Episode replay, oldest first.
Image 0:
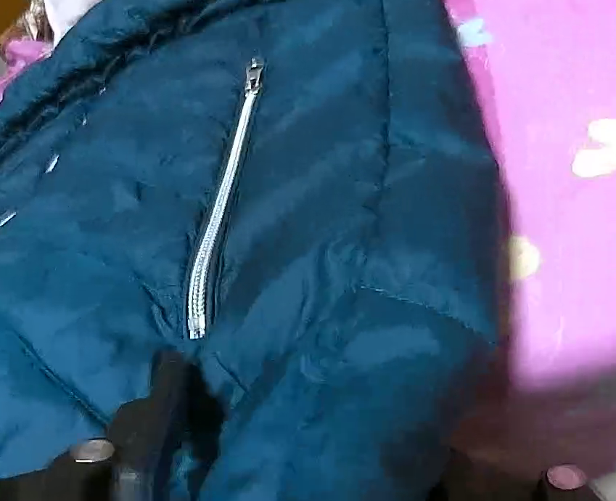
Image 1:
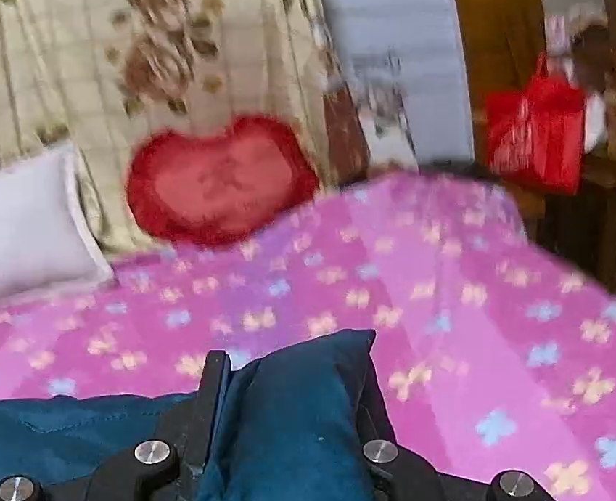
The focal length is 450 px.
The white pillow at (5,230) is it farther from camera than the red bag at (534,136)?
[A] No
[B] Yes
[A] No
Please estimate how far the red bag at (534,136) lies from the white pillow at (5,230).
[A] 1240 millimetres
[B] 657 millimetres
[A] 1240 millimetres
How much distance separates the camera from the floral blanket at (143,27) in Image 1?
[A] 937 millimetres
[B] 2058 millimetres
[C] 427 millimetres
[A] 937 millimetres
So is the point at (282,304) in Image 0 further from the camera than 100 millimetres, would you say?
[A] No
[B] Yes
[B] Yes
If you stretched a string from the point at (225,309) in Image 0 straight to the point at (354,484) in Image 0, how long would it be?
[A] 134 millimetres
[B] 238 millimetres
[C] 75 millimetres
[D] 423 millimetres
[C] 75 millimetres
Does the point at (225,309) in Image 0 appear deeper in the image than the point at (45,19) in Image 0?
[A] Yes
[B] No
[B] No
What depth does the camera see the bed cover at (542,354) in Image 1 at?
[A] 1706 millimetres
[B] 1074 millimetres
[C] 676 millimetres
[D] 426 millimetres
[D] 426 millimetres
